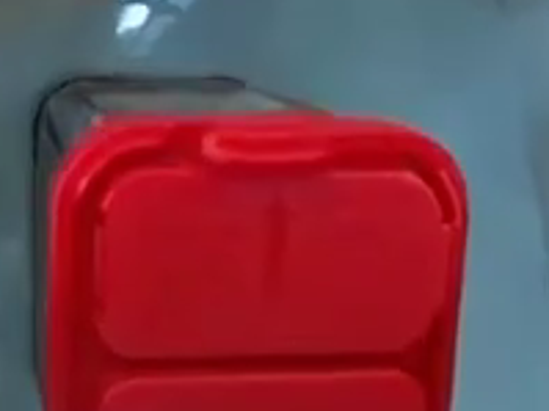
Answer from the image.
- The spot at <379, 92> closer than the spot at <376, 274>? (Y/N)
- N
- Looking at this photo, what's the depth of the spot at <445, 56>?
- Roughly 0.189 m.
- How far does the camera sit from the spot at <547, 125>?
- Around 0.193 m.
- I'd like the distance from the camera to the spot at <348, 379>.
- Roughly 0.101 m from the viewpoint.
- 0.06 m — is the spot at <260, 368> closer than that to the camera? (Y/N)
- N
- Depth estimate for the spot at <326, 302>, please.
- Around 0.099 m.
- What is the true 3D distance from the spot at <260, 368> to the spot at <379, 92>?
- Approximately 0.100 m.
